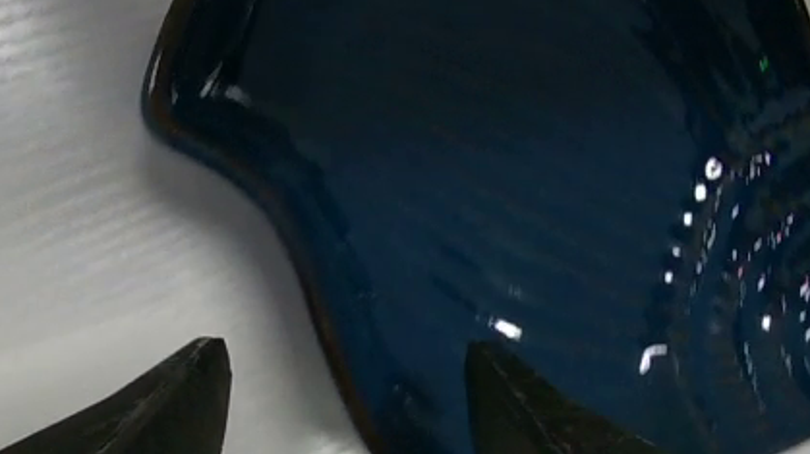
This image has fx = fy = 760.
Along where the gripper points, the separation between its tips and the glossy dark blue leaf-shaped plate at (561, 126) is 6.2 cm.
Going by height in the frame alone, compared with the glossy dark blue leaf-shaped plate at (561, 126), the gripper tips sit lower.
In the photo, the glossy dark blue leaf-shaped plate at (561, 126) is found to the right of the gripper.
